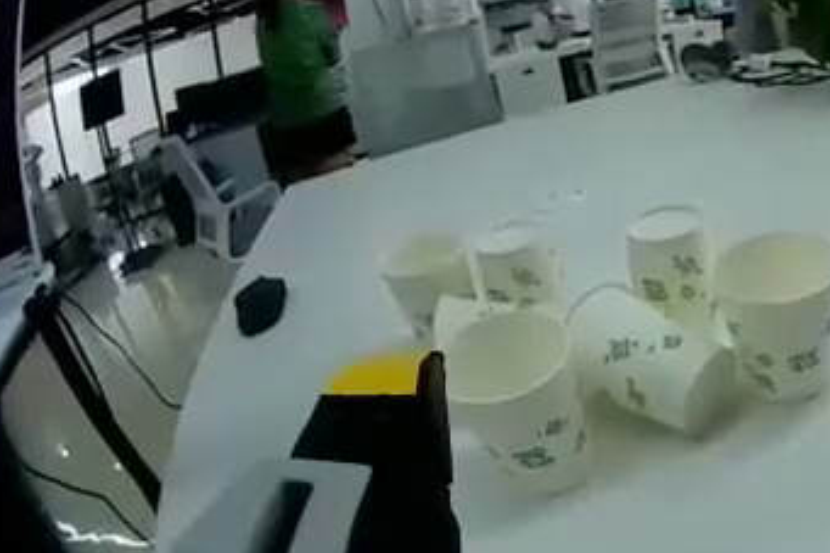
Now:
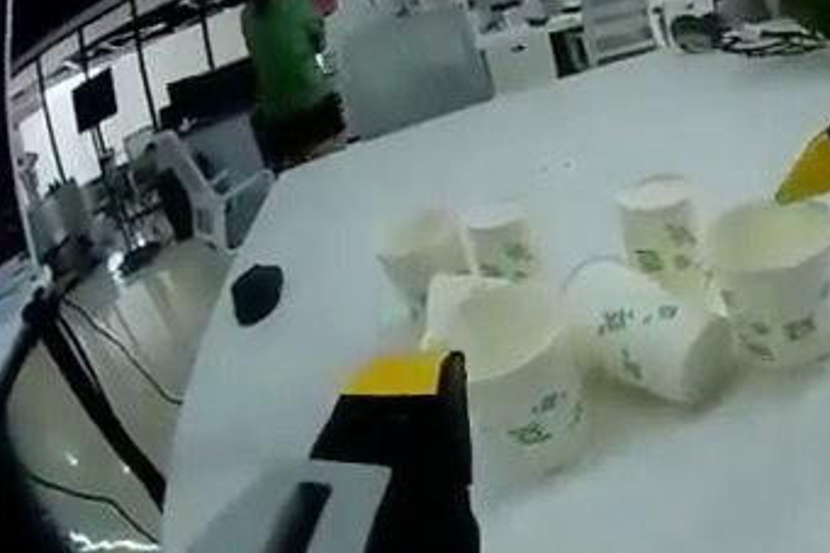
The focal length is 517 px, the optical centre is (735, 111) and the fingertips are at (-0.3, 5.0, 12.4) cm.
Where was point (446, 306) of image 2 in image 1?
[452, 328]
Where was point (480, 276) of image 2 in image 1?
[487, 300]
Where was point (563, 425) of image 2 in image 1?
[566, 450]
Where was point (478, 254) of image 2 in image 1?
[485, 278]
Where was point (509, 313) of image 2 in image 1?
[515, 338]
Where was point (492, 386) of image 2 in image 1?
[496, 409]
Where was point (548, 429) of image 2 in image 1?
[551, 454]
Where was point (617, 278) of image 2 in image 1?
[623, 307]
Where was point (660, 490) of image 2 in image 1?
[662, 516]
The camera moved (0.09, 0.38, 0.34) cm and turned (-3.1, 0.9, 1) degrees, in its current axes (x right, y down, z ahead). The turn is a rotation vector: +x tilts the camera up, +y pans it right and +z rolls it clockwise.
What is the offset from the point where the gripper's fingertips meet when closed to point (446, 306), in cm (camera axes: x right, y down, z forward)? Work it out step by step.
Match in image 1: (452, 328)
Lens distortion: too large to triangulate
Estimated depth ≈ 25.2 cm
Right of the camera ≈ -16.9 cm
Down from the camera ≈ 11.4 cm
Offset = (right, down, depth) − fingertips = (-16.9, 11.4, 25.2) − (-0.3, 5.0, 12.4) = (-16.6, 6.4, 12.8) cm
Between the fingers? no
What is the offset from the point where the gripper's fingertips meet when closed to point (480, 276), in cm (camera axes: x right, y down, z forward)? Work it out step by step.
Match in image 1: (487, 300)
Lens distortion: too large to triangulate
Estimated depth ≈ 30.8 cm
Right of the camera ≈ -17.4 cm
Down from the camera ≈ 11.2 cm
Offset = (right, down, depth) − fingertips = (-17.4, 11.2, 30.8) − (-0.3, 5.0, 12.4) = (-17.1, 6.2, 18.4) cm
Between the fingers? no
